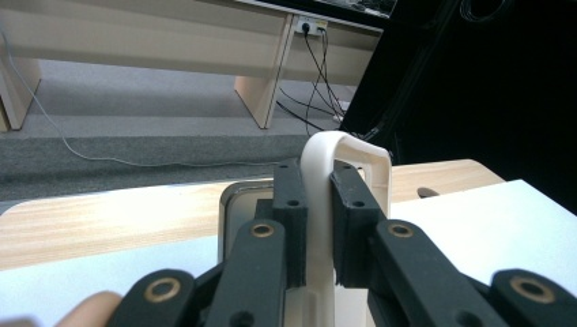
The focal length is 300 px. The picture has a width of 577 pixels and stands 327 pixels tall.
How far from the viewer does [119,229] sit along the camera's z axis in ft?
0.98

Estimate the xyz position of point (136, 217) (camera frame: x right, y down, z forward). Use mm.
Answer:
(-163, 58, 316)

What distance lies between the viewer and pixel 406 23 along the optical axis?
1.20 metres

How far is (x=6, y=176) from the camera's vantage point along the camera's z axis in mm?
1104

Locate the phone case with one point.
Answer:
[354,154]

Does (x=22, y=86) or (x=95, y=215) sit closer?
(x=95, y=215)

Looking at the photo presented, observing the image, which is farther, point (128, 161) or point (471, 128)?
point (128, 161)

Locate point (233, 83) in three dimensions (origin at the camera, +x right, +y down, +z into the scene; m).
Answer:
(-0.421, -0.614, 2.269)

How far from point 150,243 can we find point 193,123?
1.50 meters

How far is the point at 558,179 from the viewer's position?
96.7 cm

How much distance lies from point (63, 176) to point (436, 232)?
4.413ft

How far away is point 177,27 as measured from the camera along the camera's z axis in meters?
1.31

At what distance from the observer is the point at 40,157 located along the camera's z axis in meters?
1.22

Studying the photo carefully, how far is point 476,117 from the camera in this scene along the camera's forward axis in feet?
3.86

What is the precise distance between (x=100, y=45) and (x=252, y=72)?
70.0cm

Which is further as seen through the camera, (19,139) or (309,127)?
(309,127)

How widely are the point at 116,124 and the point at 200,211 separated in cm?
142.8

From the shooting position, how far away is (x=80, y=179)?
1.18 m
